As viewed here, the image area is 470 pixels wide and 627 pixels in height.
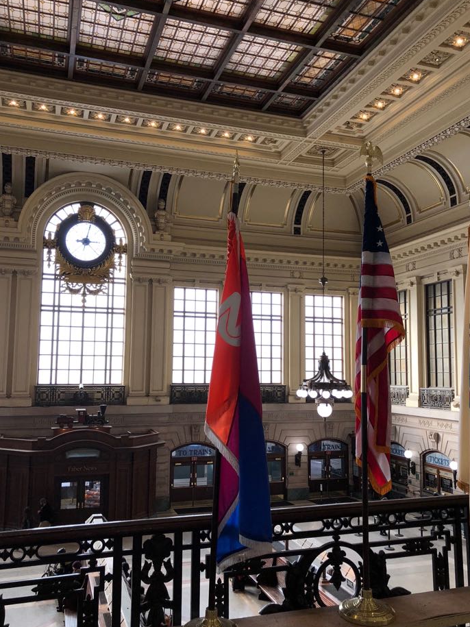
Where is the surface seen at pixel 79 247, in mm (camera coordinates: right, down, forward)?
(-4520, -1906, 15756)

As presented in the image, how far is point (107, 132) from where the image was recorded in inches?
440

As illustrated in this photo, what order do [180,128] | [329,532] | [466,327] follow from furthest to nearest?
[180,128], [466,327], [329,532]

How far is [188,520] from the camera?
9.54 feet

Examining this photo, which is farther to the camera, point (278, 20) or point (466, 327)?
point (278, 20)

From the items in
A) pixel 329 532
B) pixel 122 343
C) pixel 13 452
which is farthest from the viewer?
pixel 122 343

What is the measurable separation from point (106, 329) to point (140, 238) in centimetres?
285

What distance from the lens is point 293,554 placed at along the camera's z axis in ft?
9.79

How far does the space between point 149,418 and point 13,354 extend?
4138 millimetres

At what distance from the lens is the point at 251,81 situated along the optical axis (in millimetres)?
9652

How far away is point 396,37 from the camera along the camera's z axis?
7817mm

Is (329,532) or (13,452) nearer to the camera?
(329,532)

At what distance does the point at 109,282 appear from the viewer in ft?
52.7

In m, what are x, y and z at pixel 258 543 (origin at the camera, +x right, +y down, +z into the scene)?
(0.13, 1.27, 2.96)

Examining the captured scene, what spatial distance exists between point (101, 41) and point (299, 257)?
10443 millimetres

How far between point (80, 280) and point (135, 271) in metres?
1.58

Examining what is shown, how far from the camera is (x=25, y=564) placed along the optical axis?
251cm

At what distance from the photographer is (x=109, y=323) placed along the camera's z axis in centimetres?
1602

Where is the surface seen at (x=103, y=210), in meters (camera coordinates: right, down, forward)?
(-3.89, -3.03, 16.02)

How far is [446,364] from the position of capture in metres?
15.0

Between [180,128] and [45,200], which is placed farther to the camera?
[45,200]

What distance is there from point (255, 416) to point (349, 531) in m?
0.86

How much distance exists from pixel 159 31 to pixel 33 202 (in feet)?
27.2
